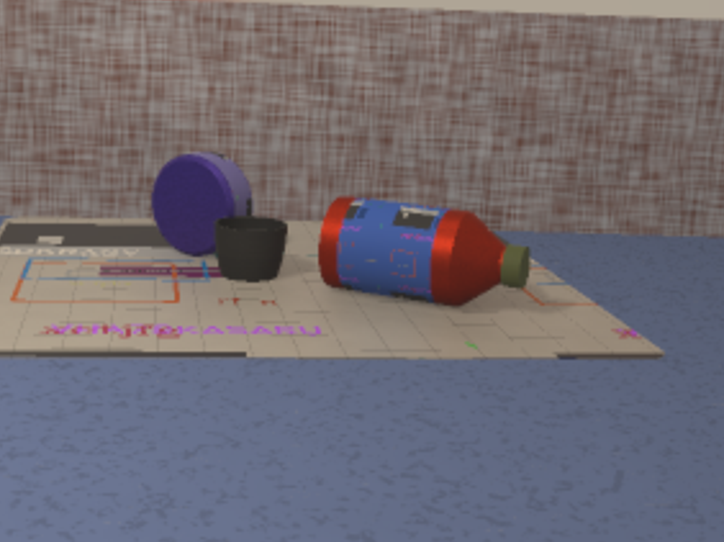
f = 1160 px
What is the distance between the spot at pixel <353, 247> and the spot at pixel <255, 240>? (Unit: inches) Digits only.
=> 3
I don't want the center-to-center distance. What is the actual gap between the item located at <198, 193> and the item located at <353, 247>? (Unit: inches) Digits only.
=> 4
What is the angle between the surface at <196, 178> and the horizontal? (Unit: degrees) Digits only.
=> 89
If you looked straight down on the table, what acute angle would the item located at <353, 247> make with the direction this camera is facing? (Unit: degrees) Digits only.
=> 68
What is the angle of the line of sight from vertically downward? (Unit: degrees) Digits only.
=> 76
